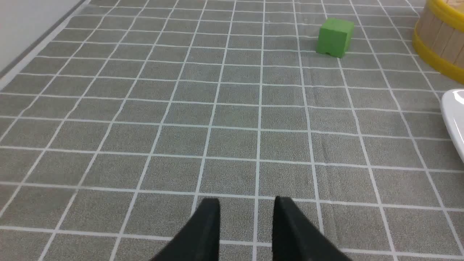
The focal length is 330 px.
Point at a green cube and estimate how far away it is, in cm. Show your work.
Location: (335, 37)
Opposite edges: (329, 55), (339, 19)
Span in pixels = √((339 - 329)² + (55 - 19)²) = 37 px
Physical span ≈ 4.9 cm
Depth = focal length · physical span / span in pixels = 330 · 4.9 / 37 = 43.7 cm
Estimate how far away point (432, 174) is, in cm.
27.8
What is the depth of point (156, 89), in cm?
37.4
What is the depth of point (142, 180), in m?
0.28
